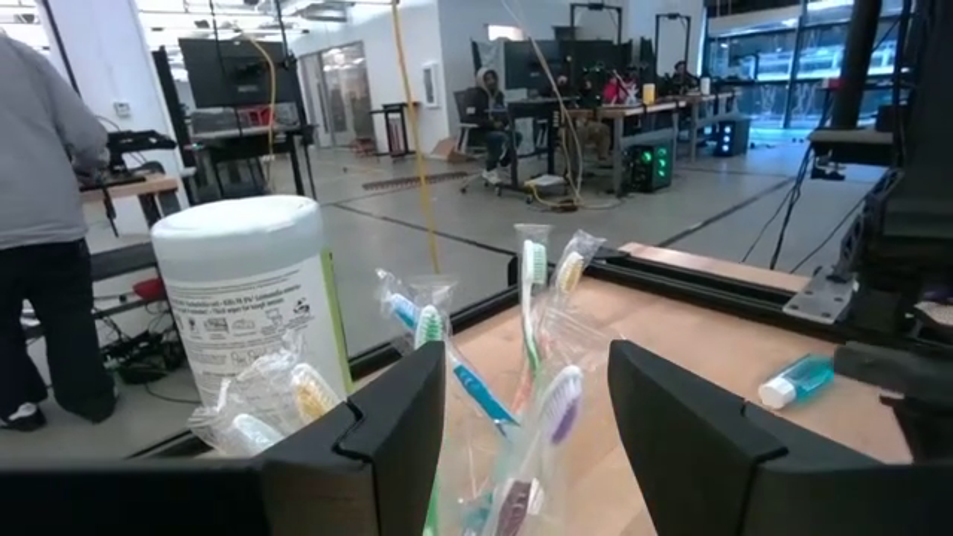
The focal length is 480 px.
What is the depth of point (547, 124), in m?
4.79
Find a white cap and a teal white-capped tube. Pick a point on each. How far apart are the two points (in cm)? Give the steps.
White cap: at (776, 392), depth ≈ 42.2 cm
Teal white-capped tube: at (806, 377), depth ≈ 43.8 cm
Gap across the image ≈ 3.9 cm
Depth gap = 43.8 - 42.2 = 1.6 cm
Distance = sqrt(gap across the image^2 + depth gap^2) = sqrt(3.9^2 + 1.6^2) = 4.2 cm
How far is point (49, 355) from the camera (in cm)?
178.0
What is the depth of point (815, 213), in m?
3.71
